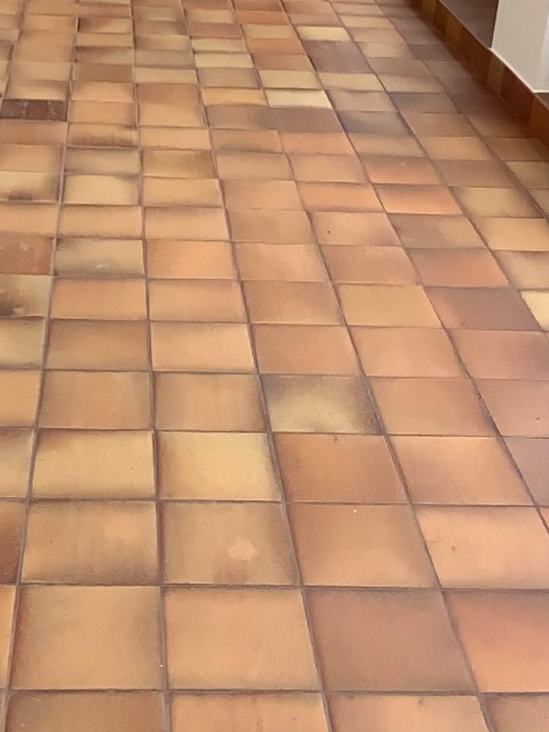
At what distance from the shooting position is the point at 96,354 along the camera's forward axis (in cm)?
300

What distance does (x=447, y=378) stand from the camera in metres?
3.06

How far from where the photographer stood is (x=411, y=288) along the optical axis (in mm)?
3474

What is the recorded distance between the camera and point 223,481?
2.60m

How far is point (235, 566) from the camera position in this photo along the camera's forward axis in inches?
93.2

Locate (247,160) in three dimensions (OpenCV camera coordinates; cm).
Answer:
(-9, -67, 421)

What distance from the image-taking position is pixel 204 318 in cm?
322

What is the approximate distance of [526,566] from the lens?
2.46 meters

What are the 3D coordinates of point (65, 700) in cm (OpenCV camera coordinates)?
(-32, 52, 204)

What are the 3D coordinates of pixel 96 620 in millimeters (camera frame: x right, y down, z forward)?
(-301, 427, 2201)

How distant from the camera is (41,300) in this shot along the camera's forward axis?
10.6ft

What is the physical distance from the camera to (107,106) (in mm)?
4583
